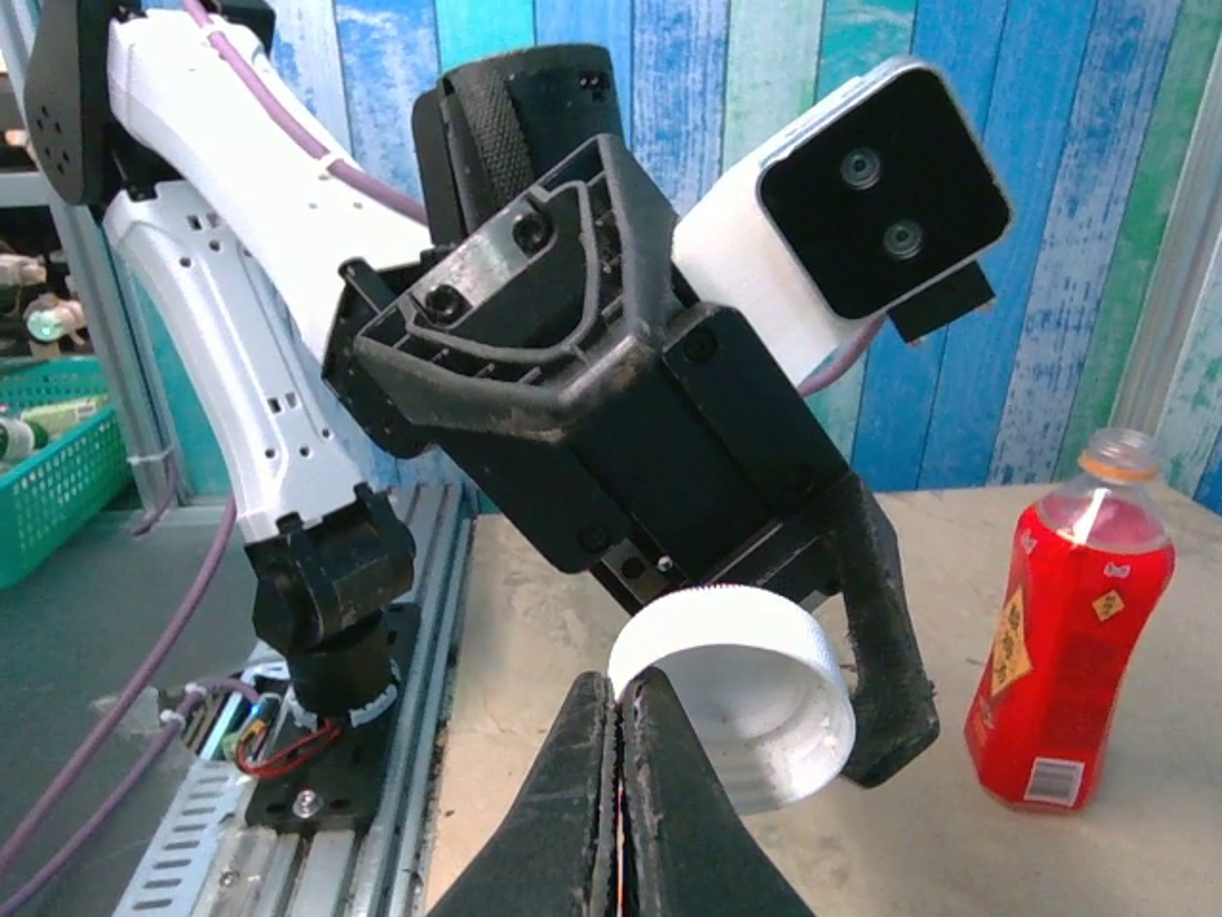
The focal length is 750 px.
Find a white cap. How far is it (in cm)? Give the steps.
Position in the image: (745, 654)
Endpoints: (655, 599), (837, 773)
Size in pixels = √((837 − 655)² + (773 − 599)²) = 252 px
Real size ≈ 3.0 cm
Distance = focal length × real size / size in pixels = 750 × 3.0 / 252 = 8.9 cm
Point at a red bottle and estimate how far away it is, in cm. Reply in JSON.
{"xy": [1093, 562], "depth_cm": 34.7}
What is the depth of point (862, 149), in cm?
14.9
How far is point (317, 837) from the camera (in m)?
0.41
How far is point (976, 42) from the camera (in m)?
0.65
